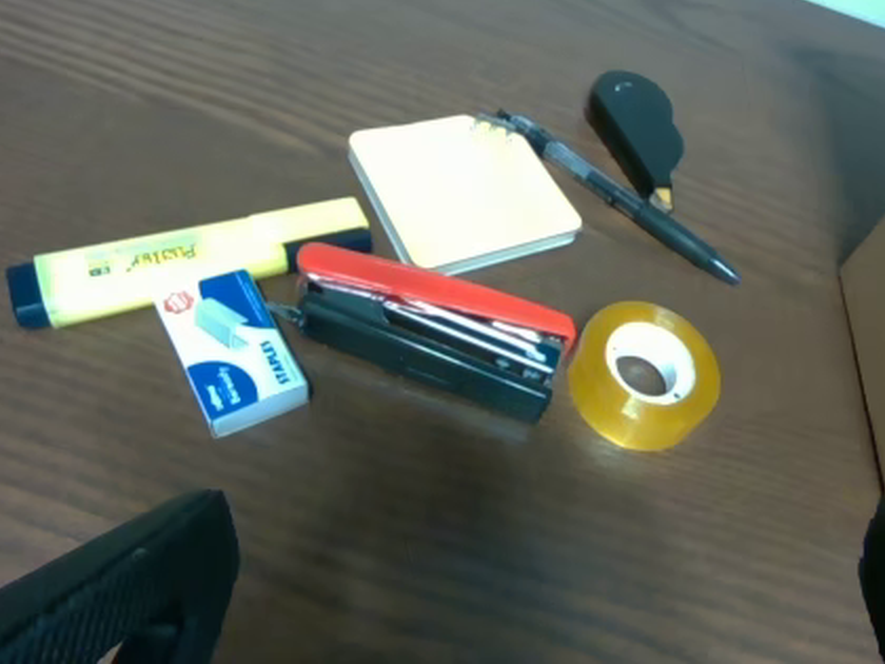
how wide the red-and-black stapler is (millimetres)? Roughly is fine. 38
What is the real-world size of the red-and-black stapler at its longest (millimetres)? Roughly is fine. 95
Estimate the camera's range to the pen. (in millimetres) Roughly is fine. 324
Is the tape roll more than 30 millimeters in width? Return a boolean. True
